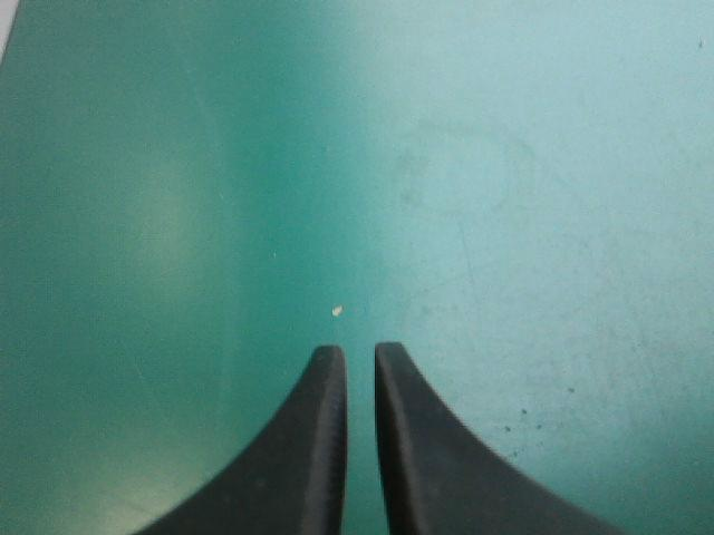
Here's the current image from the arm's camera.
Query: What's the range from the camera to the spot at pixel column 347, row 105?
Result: 41.9 centimeters.
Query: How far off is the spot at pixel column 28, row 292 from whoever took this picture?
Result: 36.8 centimeters.
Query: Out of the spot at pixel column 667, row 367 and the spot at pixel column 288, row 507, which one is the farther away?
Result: The spot at pixel column 667, row 367.
